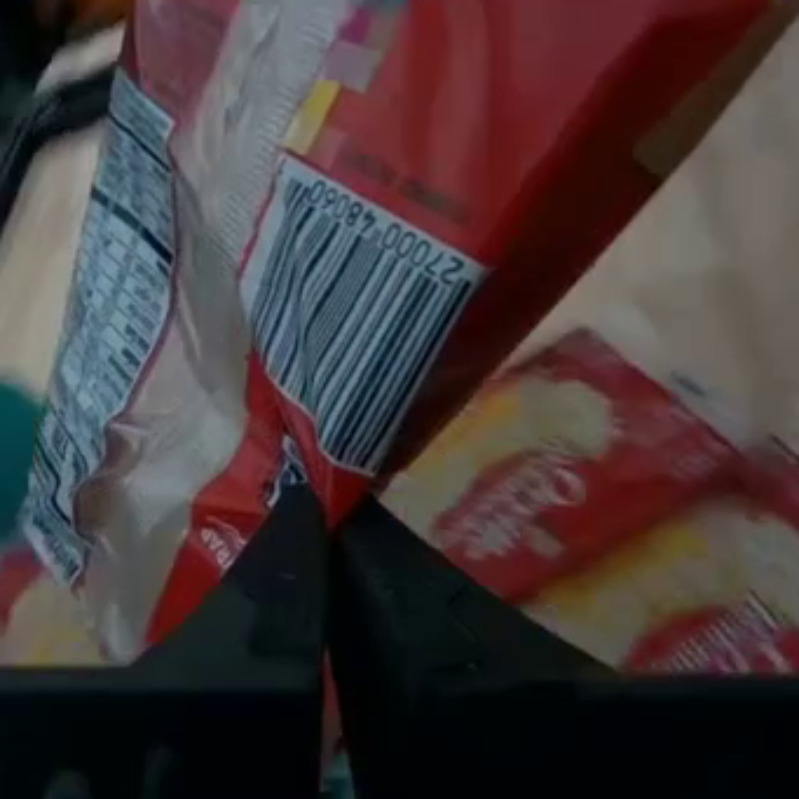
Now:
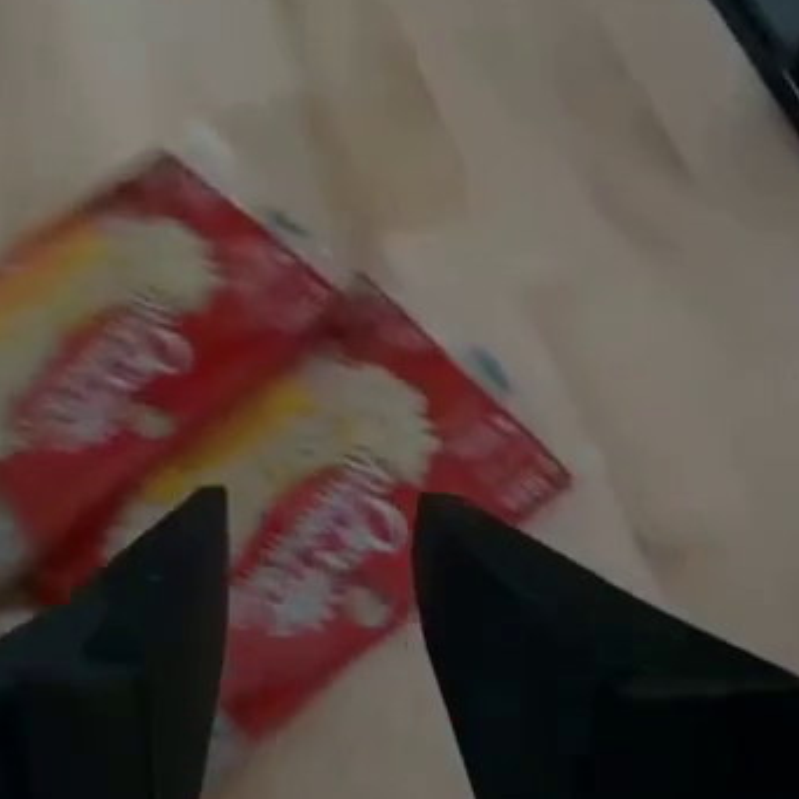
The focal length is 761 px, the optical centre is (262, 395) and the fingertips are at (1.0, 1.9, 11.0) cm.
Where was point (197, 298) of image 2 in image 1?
[596, 447]
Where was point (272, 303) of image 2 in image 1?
[669, 455]
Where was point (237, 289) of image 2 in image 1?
[635, 441]
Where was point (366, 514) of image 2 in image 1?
[752, 658]
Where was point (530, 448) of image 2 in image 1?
out of view
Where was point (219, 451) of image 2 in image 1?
[606, 576]
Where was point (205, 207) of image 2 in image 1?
[611, 373]
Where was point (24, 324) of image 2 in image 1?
[456, 458]
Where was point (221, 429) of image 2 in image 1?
[610, 558]
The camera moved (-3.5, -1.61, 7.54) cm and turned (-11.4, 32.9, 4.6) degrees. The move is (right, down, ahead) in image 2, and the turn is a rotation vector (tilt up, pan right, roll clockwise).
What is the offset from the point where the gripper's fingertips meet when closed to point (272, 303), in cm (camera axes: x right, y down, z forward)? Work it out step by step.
In image 1: (669, 455)
Lens distortion: small
Without the rotation = (669, 455) rotated by (11.4, -32.9, -4.6) degrees = (196, 288)
Parallax in x = 196 − 272 = -76 px
Pixels from centre = 196 − 262 = -66 px
Depth = (focal length × move right − pixels from centre × move ahead) / parallax = (761 × (-3.5) − (-66) × 7.54) / (-76) = (-2663.5 − (-497.64)) / (-76) = -2165.86 / (-76) = 28.5 cm
Right of the camera = (x − centre x) × depth / focal length = (272 − 262) × 28.5 / 761 = 0.4 cm
Down from the camera = (y − centre y) × depth / focal length = (303 − 395) × 28.5 / 761 = -3.4 cm
Offset = (right, down, depth) − fingertips = (0.4, -3.4, 28.5) − (1.0, 1.9, 11.0) = (-0.6, -5.3, 17.5) cm
Would closing now pinch that exact spot? no
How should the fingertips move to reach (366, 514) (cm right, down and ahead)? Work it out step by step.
In image 1: (752, 658)
Lens distortion: small
Without the rotation = (752, 658) rotated by (11.4, -32.9, -4.6) degrees = (262, 450)
Parallax in x = 262 − 366 = -104 px
Pixels from centre = 262 − 262 = 0 px
Depth = (focal length × move right − pixels from centre × move ahead) / parallax = (761 × (-3.5) − 0 × 7.54) / (-104) = (-2663.5 − 0) / (-104) = -2663.5 / (-104) = 25.6 cm
Right of the camera = (x − centre x) × depth / focal length = (366 − 262) × 25.6 / 761 = 3.5 cm
Down from the camera = (y − centre y) × depth / focal length = (514 − 395) × 25.6 / 761 = 4.0 cm
Offset = (right, down, depth) − fingertips = (3.5, 4.0, 25.6) − (1.0, 1.9, 11.0) = (2.5, 2.1, 14.6) cm
Would closing now pinch that exact spot? no
